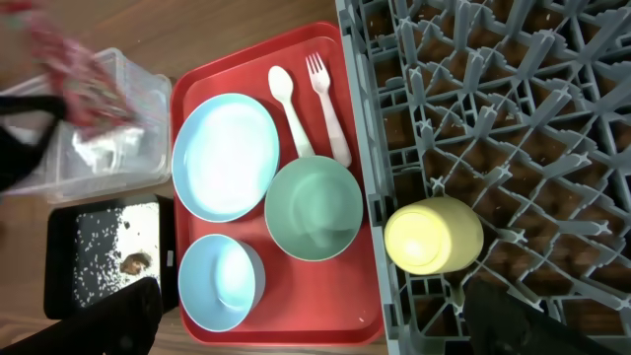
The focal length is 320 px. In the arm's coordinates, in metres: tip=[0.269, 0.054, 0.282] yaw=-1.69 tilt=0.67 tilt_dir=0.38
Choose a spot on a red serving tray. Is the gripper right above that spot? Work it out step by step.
Red serving tray: pixel (318, 309)
Going straight down, the gripper lands at: (390, 250)
Gap right in the picture ~ -0.104 m
Gap up in the picture ~ -0.082 m
Picture right, in the arm's axes = (cos(yaw), sin(yaw)) = (cos(-1.69), sin(-1.69)) = (-0.119, -0.993)
Picture up, in the arm's axes = (-sin(yaw), cos(yaw)) = (0.993, -0.119)
Move = gap right * picture right + gap up * picture up = -0.104 * (-0.119, -0.993) + (-0.082) * (0.993, -0.119) = (-0.069, 0.113) m
Target = tip + move = (0.269, 0.054) + (-0.069, 0.113) = (0.200, 0.167) m
Length of the move = sqrt((-0.069)**2 + 0.113**2) = 0.132 m
Lined up (within 0.02 m)? 0.132 >= 0.02, so no
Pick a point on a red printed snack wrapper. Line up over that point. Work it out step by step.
Red printed snack wrapper: pixel (100, 111)
Going straight down, the gripper lands at: (390, 250)
Gap right in the picture ~ -0.248 m
Gap up in the picture ~ 0.122 m
Picture right, in the arm's axes = (cos(yaw), sin(yaw)) = (cos(-1.69), sin(-1.69)) = (-0.119, -0.993)
Picture up, in the arm's axes = (-sin(yaw), cos(yaw)) = (0.993, -0.119)
Move = gap right * picture right + gap up * picture up = -0.248 * (-0.119, -0.993) + 0.122 * (0.993, -0.119) = (0.151, 0.232) m
Target = tip + move = (0.269, 0.054) + (0.151, 0.232) = (0.420, 0.286) m
Length of the move = sqrt(0.151**2 + 0.232**2) = 0.277 m
Lined up already (within 0.02 m)? 0.277 >= 0.02, so no
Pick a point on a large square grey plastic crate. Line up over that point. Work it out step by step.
Large square grey plastic crate: pixel (489, 80)
Going straight down, the gripper lands at: (390, 250)
Gap right in the picture ~ 0.098 m
Gap up in the picture ~ 0.176 m
Picture right, in the arm's axes = (cos(yaw), sin(yaw)) = (cos(-1.69), sin(-1.69)) = (-0.119, -0.993)
Picture up, in the arm's axes = (-sin(yaw), cos(yaw)) = (0.993, -0.119)
Move = gap right * picture right + gap up * picture up = 0.098 * (-0.119, -0.993) + 0.176 * (0.993, -0.119) = (0.163, -0.118) m
Target = tip + move = (0.269, 0.054) + (0.163, -0.118) = (0.432, -0.064) m
Length of the move = sqrt(0.163**2 + (-0.118)**2) = 0.201 m
Lined up already (within 0.02 m)? 0.201 >= 0.02, so no
